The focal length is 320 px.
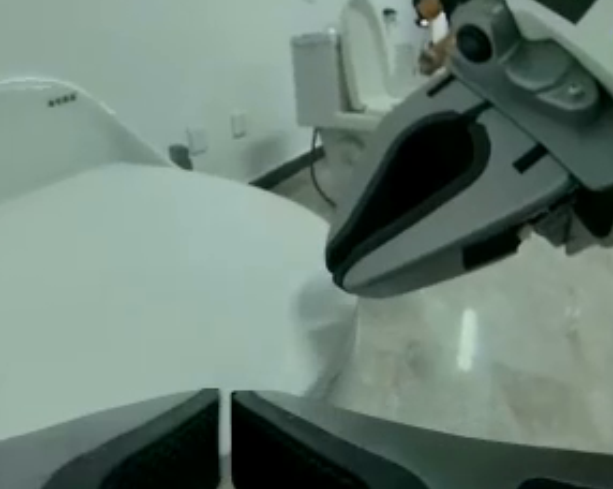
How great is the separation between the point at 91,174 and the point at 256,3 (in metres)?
1.197

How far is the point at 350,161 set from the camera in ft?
4.218

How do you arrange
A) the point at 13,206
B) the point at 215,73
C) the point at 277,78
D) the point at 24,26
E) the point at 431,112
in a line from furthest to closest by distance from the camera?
the point at 277,78 > the point at 215,73 > the point at 24,26 > the point at 13,206 > the point at 431,112

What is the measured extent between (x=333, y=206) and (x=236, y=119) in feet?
1.714

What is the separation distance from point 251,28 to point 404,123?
4.292 feet

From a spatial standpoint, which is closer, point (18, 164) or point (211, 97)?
point (18, 164)

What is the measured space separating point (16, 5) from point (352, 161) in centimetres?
119.5

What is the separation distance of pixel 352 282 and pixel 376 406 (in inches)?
20.77

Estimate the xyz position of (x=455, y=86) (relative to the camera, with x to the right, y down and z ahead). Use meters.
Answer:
(0.076, -0.075, 0.150)

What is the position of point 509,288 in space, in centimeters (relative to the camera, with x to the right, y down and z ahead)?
(55.7, 12.0, 86.4)

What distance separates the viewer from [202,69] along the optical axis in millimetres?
989

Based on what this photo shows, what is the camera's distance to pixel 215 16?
0.970 meters

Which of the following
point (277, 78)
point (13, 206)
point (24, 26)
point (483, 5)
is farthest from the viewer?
point (277, 78)

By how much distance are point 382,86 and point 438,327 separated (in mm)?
970

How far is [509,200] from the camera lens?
0.116 meters

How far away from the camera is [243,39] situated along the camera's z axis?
1.132 metres

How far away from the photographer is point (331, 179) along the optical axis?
145.4 cm

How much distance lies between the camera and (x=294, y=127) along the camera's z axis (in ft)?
5.374

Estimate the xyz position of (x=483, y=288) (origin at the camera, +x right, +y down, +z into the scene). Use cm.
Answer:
(48.0, 11.8, 86.8)

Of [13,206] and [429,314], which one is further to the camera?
[429,314]

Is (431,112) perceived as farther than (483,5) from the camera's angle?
Yes

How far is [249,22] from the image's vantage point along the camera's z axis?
1.142 metres

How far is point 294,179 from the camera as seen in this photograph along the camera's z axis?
161.8cm
